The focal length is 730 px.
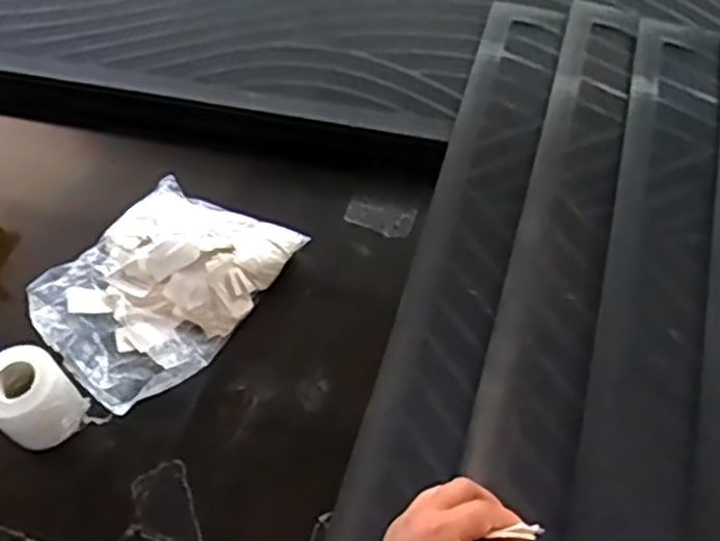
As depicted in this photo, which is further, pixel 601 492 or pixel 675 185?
pixel 675 185

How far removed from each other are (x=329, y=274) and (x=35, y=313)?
10.57 inches

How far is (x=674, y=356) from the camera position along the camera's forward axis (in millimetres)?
628

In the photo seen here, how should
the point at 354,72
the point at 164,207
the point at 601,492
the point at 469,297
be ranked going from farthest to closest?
the point at 354,72 > the point at 164,207 > the point at 469,297 > the point at 601,492

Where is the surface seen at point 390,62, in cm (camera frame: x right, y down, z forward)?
(3.6, -24.8, 87.3)

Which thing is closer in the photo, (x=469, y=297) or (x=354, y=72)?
(x=469, y=297)

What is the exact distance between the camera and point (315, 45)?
906mm

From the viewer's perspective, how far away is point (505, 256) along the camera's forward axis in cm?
70.9

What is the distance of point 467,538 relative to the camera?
50.3 centimetres

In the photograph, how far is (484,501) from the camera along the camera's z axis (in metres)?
0.527

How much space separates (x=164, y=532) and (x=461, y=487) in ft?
0.791

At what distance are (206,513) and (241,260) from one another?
23.2cm

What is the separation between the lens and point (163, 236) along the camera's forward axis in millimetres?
739

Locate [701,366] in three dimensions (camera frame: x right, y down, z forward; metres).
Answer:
(0.293, 0.083, 0.614)

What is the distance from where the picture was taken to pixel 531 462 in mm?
594

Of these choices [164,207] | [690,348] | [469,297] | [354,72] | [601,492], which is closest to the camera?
[601,492]

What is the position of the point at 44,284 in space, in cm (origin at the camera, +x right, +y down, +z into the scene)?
(-29.2, 1.3, 69.5)

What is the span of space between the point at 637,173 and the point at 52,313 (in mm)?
579

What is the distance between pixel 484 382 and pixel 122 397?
31.8 centimetres

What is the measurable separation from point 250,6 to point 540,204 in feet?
1.631

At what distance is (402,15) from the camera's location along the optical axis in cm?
95.6

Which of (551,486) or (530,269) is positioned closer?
(551,486)

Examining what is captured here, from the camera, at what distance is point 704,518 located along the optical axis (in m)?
0.521
